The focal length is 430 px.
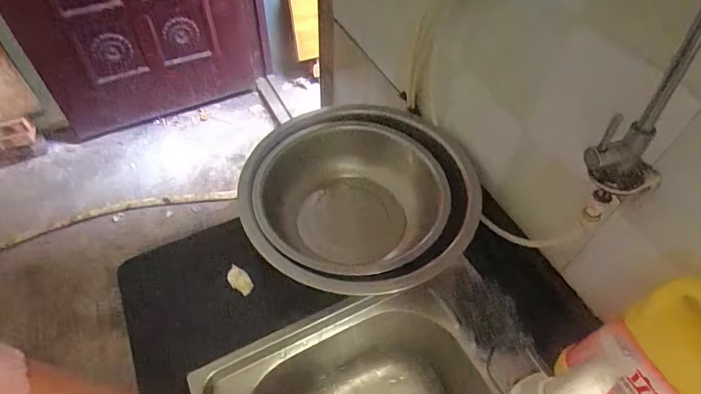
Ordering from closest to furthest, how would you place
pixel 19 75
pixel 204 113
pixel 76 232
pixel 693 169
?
pixel 693 169
pixel 19 75
pixel 76 232
pixel 204 113

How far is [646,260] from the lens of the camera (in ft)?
1.833

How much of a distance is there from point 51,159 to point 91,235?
15.51 inches

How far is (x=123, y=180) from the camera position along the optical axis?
5.436ft

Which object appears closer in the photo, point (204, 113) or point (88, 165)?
point (88, 165)

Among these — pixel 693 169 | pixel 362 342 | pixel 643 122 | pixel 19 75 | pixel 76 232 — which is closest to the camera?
pixel 643 122

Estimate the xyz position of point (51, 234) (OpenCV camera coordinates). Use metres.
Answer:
(-1.011, 0.125, 1.454)

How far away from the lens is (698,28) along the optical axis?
30.9 centimetres

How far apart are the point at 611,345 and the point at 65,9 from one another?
1.606m

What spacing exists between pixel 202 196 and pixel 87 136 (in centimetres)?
61.6

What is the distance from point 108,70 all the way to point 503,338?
1.638 m

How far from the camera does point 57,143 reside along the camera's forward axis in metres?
1.641

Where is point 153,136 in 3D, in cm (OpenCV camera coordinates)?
(-81.3, -24.9, 177.7)

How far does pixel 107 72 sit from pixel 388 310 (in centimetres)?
150.3

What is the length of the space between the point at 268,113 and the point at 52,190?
2.923 feet

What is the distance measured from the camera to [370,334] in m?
0.646

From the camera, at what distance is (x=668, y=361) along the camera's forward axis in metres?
0.404

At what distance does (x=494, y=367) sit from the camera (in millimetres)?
562

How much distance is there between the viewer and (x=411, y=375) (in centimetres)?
68.5

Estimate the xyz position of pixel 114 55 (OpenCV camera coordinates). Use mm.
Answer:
(-814, -488, 1483)

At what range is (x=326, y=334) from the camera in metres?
0.591

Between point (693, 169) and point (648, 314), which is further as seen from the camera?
point (693, 169)

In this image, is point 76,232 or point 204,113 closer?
point 76,232
